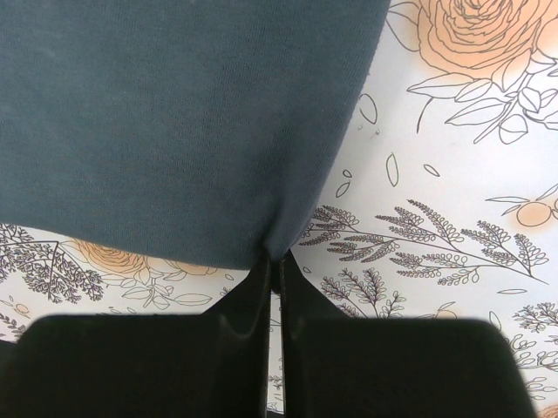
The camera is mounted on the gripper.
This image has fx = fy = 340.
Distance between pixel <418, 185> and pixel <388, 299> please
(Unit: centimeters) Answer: Around 5.8 centimeters
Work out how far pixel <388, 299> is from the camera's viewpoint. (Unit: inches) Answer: Around 6.1 inches
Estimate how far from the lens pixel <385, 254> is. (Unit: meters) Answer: Around 0.143 meters
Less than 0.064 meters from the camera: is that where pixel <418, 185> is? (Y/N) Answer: N
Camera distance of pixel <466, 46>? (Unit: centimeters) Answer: Around 10.1 centimeters
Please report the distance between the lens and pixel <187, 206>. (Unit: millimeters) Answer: Around 139 millimeters
